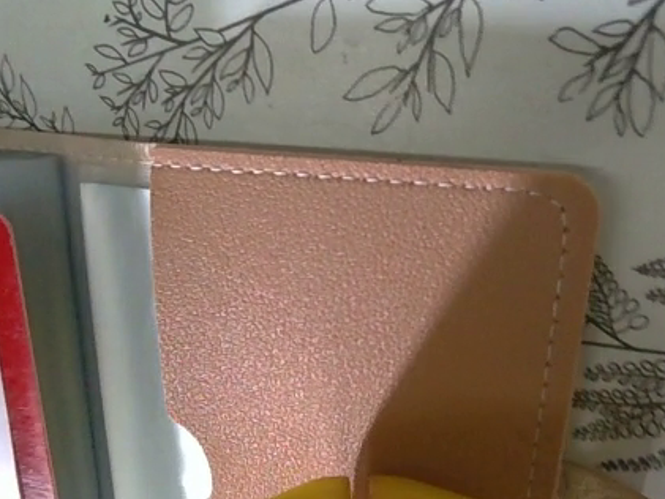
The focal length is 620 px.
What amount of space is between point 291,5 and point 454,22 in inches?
0.84

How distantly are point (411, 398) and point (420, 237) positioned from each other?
0.075ft

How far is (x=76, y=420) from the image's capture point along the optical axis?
101 millimetres

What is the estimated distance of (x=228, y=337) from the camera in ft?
0.304

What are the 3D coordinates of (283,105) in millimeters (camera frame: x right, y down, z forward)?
(-7, -20, 85)

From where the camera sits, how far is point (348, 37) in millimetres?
80

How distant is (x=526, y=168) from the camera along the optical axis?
76 mm

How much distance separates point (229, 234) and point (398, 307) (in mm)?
26

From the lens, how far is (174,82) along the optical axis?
90 millimetres

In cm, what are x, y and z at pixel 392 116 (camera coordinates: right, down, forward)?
(0.8, -1.7, 8.1)

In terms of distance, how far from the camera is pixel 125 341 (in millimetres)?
100

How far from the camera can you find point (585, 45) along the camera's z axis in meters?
0.071

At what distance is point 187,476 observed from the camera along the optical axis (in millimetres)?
102

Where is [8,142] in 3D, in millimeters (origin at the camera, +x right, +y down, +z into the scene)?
(-52, -17, 102)

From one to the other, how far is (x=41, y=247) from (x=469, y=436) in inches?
2.67

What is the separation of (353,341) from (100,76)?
54mm

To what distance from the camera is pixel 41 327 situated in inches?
3.65
